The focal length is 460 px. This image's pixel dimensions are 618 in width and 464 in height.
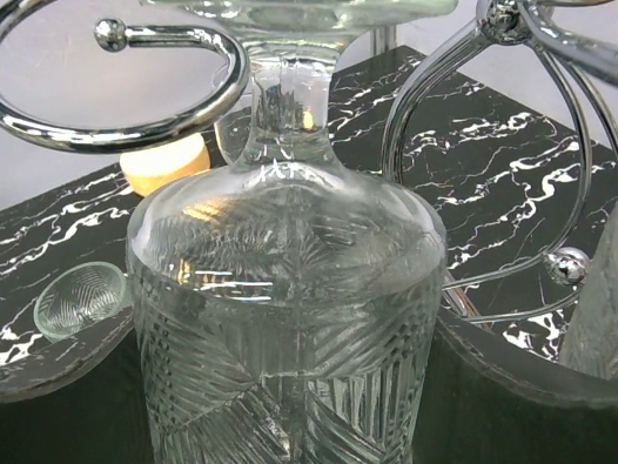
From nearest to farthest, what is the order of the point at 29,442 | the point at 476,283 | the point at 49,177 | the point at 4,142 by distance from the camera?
1. the point at 29,442
2. the point at 476,283
3. the point at 4,142
4. the point at 49,177

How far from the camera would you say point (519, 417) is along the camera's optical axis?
7.0cm

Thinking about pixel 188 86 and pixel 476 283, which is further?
pixel 188 86

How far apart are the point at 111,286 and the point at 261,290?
31.4cm

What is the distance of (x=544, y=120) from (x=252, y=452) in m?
0.625

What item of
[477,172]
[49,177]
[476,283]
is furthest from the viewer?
[49,177]

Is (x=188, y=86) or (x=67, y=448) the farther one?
(x=188, y=86)

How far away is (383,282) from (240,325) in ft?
0.086

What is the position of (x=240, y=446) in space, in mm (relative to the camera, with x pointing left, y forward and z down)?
(13, 88, 42)

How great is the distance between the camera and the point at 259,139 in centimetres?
9.0

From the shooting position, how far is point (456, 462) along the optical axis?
0.095 meters

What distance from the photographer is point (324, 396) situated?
0.084m

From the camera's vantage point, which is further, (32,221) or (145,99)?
(145,99)

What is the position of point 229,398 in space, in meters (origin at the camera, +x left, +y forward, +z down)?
(0.015, 0.084, 0.031)

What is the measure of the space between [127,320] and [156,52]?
1.979ft

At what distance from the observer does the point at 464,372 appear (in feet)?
0.297

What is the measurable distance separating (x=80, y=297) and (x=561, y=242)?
0.437m

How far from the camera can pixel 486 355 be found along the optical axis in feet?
0.289

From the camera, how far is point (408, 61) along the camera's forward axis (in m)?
0.741

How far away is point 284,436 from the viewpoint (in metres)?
0.086

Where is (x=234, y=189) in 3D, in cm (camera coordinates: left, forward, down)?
(1.4, 8.8, -0.8)

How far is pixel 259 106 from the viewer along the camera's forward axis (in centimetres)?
8.7

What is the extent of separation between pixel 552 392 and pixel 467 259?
40.9cm
